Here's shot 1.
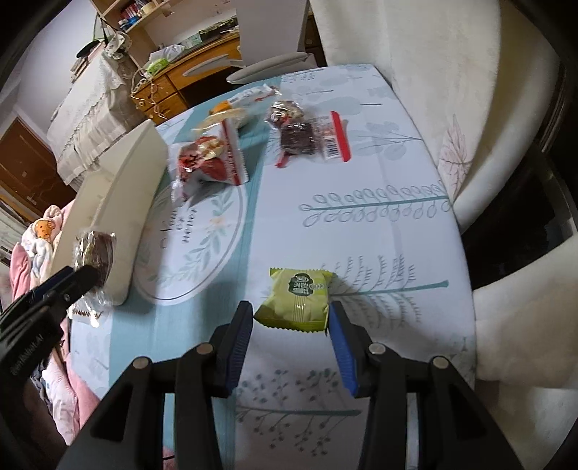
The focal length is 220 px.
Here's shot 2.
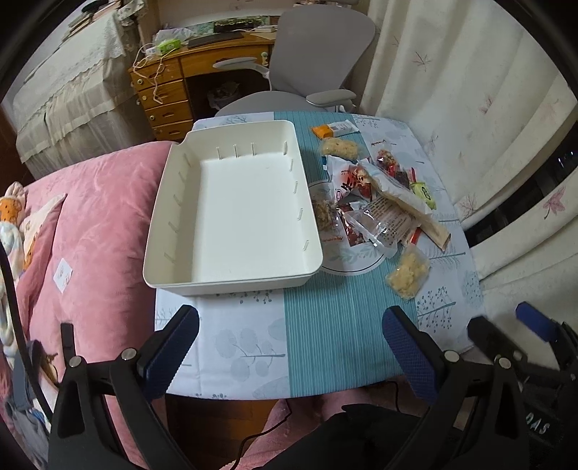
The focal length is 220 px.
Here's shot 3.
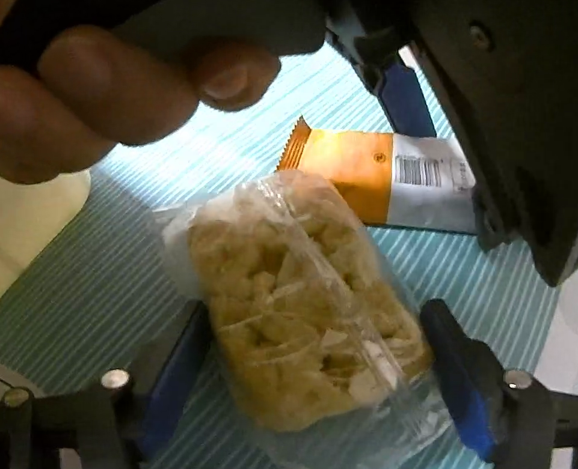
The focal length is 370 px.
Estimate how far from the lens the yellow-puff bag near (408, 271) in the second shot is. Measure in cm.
31.8 cm
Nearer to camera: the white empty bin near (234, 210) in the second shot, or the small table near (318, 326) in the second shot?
the small table
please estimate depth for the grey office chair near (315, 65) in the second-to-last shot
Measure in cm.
68.9 cm
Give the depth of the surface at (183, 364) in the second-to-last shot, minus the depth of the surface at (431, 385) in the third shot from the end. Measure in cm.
22.6 cm
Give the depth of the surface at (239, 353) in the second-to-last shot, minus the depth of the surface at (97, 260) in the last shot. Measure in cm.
15.2 cm
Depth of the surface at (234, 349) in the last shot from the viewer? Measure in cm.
9.3 cm
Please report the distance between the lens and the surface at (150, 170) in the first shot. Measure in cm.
29.2 cm
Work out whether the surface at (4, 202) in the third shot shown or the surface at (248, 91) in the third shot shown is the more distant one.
the surface at (4, 202) in the third shot shown
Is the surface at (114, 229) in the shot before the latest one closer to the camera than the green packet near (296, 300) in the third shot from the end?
no
